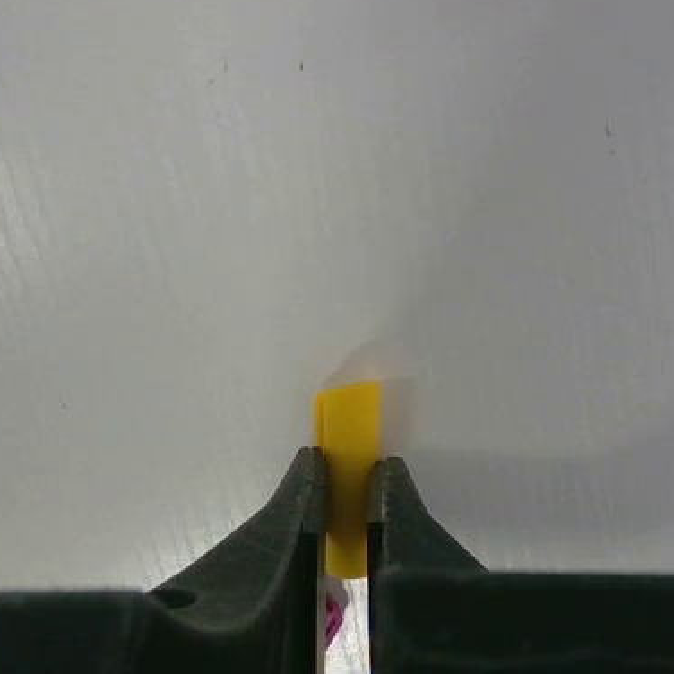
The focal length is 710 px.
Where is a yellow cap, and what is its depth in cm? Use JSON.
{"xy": [348, 407], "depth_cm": 14.7}
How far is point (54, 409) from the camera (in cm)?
15.4
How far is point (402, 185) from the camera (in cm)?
14.0
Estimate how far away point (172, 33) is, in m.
0.14
